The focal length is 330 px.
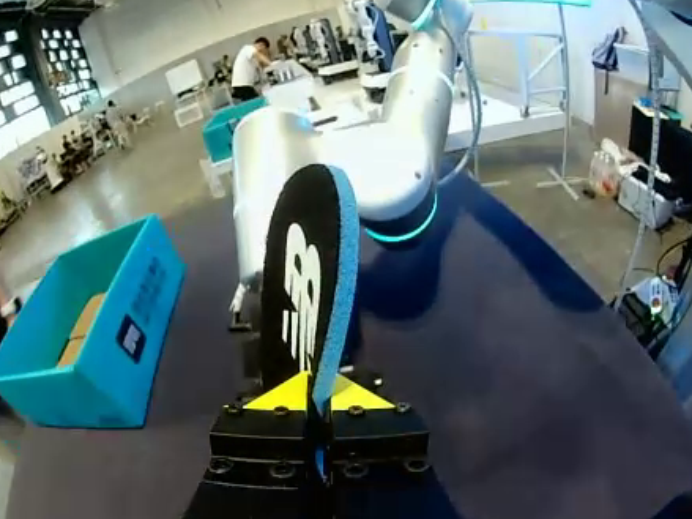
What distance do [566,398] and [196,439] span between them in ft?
1.419

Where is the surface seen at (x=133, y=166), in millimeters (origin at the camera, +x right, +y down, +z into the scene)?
(-3846, -1675, 4998)

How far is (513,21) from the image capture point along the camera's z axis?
7.879 feet

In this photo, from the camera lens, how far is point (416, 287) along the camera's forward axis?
0.468 m

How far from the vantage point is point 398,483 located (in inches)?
2.56

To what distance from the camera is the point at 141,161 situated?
5.057m

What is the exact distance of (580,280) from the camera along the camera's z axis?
397mm

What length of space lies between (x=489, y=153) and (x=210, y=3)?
7057 millimetres

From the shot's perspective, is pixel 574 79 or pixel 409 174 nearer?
pixel 409 174

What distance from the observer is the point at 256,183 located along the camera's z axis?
30.1 cm

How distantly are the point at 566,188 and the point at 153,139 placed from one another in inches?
287.23

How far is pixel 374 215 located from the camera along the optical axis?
31.0 centimetres

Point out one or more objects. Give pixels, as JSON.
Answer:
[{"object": "insole", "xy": [309, 262]}]

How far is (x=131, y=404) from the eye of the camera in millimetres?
349

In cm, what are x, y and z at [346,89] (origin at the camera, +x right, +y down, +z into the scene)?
(3.2, -235.8, 421.2)

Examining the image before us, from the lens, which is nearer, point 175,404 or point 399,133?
point 399,133

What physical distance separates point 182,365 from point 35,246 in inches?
221.56

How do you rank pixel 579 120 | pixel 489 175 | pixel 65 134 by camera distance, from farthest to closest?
1. pixel 65 134
2. pixel 579 120
3. pixel 489 175
